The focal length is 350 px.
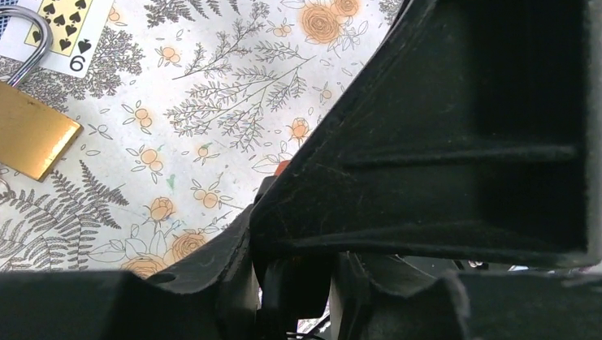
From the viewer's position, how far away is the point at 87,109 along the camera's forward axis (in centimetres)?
27.8

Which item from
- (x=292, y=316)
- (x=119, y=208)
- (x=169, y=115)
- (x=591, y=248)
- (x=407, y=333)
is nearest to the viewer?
(x=407, y=333)

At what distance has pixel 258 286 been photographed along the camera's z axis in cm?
10.1

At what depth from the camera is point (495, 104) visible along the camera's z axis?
0.074 m

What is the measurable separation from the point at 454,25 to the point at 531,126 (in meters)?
0.026

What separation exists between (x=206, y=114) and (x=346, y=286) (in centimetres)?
25.7

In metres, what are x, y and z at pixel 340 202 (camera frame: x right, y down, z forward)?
(0.010, 0.008, 0.091)

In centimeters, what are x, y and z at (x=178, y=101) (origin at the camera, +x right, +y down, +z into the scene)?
(-10.5, -5.9, 30.1)

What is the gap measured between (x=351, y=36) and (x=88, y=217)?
0.973 ft

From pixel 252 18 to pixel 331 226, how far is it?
296 millimetres

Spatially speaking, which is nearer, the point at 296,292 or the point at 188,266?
the point at 188,266

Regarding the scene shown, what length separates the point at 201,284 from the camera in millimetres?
66

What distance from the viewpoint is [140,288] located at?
3.6 cm

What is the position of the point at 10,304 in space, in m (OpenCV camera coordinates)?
(-0.027, 0.012, 0.032)

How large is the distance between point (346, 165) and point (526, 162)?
1.54 inches

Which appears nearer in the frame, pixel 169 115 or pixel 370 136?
pixel 370 136

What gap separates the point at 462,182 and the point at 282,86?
0.889ft

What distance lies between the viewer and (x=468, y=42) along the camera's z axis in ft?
0.232

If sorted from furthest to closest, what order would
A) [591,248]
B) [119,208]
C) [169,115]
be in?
[169,115] → [119,208] → [591,248]

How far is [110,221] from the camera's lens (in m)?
0.268

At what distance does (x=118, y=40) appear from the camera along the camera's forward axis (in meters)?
0.295

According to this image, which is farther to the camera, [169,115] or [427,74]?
[169,115]

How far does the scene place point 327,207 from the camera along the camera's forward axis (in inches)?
3.64
